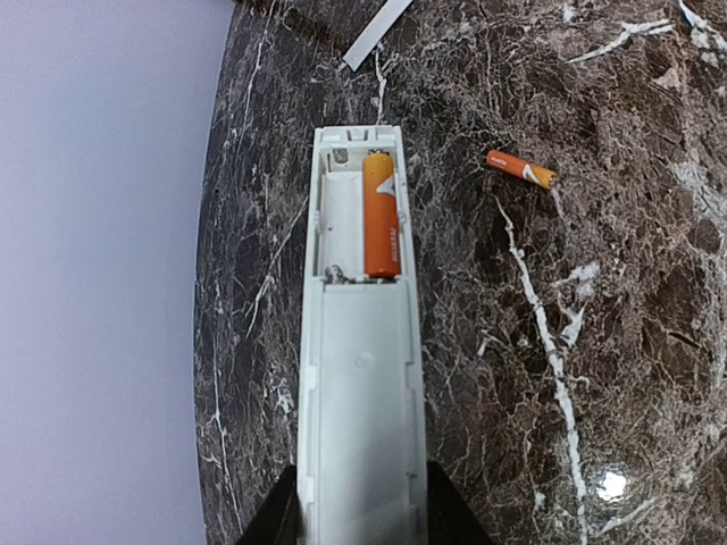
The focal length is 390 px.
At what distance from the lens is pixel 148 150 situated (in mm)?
537

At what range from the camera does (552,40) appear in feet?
0.62

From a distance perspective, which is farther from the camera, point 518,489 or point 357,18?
point 357,18

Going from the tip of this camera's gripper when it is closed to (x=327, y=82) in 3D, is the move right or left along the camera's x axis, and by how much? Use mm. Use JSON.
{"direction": "left", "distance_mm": 28}

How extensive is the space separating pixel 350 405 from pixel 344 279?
0.03m

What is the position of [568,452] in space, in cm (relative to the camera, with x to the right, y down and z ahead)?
(11.2, 9.3, 16.7)

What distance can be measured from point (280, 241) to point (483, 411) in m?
0.25

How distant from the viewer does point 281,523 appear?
0.211 feet

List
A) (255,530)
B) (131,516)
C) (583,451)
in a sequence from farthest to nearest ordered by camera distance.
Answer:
(131,516)
(583,451)
(255,530)

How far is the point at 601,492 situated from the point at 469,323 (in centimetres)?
12.4

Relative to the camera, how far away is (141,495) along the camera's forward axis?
1.505 ft

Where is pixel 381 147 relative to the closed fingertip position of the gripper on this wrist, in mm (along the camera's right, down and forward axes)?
(6, -95, 29)

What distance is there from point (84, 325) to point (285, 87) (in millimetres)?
412

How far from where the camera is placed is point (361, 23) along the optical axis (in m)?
0.32

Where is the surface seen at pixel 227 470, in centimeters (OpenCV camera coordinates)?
(-15.8, 24.6, 42.9)

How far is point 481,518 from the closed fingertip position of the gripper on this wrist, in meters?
0.16

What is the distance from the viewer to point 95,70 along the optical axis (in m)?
0.47

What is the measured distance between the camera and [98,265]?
47.3 centimetres

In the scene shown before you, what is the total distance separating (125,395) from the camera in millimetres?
475

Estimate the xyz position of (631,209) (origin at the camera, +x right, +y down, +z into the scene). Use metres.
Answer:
(0.137, -0.032, 0.158)

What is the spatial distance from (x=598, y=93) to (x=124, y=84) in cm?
64.7

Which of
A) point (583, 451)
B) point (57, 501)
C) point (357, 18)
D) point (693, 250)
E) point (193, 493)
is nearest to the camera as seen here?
point (693, 250)

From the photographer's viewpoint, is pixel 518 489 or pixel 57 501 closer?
pixel 518 489

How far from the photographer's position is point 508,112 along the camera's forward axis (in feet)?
0.70

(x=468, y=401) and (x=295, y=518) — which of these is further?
(x=468, y=401)

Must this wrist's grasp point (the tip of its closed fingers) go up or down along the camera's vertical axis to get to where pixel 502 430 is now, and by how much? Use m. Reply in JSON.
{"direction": "down", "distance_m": 0.034}

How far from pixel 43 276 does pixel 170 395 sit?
0.841 feet
